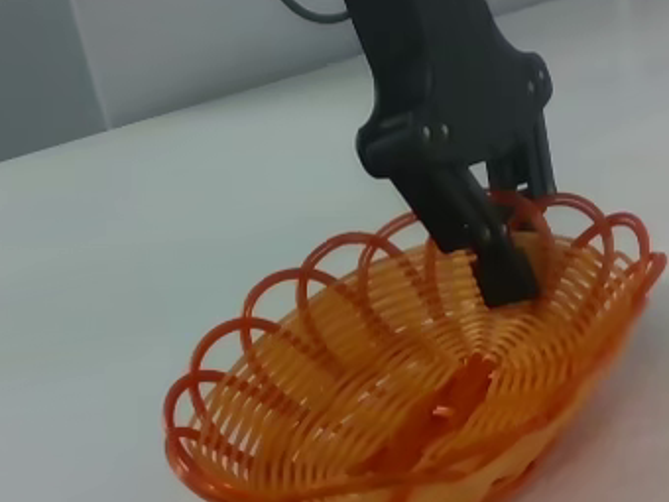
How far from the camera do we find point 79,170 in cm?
74.7

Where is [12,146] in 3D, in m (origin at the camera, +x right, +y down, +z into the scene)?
(-0.320, -0.104, 1.173)

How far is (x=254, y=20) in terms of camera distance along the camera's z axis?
845mm

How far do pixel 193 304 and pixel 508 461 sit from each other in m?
0.225

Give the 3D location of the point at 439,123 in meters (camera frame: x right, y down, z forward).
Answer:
(0.031, -0.038, 0.359)

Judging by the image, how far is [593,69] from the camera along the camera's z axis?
716mm

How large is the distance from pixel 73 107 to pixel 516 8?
479mm

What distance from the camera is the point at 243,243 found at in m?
0.574

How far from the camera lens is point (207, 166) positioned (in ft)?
2.286

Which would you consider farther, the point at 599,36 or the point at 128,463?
the point at 599,36

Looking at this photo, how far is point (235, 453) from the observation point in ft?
1.176

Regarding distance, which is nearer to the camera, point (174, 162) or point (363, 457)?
point (363, 457)

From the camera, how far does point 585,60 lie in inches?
29.16

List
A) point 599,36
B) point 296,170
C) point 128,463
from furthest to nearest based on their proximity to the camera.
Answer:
point 599,36 → point 296,170 → point 128,463

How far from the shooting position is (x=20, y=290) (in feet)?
1.880

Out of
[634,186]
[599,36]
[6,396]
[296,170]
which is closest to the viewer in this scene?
[6,396]

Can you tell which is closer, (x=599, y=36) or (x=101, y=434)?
(x=101, y=434)

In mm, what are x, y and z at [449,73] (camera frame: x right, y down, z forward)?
(34, -53, 363)

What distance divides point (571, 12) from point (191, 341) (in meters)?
0.475

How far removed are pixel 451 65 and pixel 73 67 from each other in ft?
2.796

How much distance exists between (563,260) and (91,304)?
9.36 inches

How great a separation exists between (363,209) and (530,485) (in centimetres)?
25.0

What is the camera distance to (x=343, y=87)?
799mm
